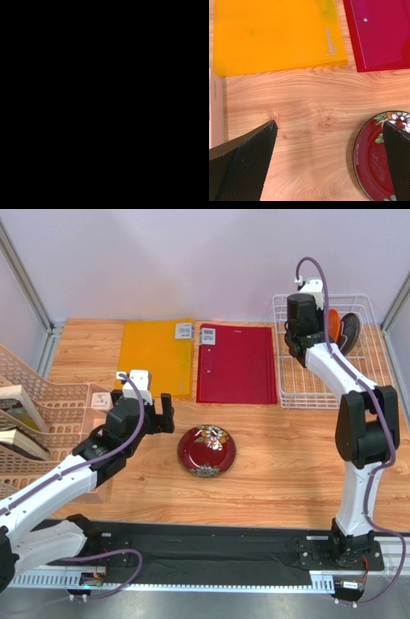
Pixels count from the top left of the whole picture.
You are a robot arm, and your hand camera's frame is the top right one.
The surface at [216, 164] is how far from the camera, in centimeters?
about 7.4 cm
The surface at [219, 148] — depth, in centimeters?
about 9.4 cm
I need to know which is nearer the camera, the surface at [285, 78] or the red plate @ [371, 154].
the red plate @ [371, 154]
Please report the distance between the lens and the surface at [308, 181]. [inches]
about 11.0 in
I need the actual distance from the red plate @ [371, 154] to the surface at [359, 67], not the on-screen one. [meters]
about 0.159 m
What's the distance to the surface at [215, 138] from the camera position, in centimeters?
about 26.9 cm
